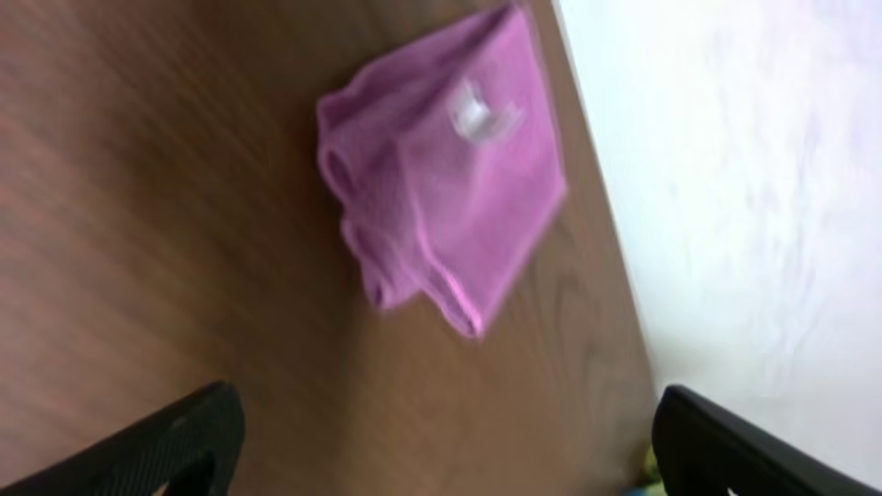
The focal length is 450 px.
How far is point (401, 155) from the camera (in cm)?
20.0
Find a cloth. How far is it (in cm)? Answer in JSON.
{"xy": [438, 156], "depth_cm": 21.4}
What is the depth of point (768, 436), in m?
0.070
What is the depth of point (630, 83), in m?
0.341
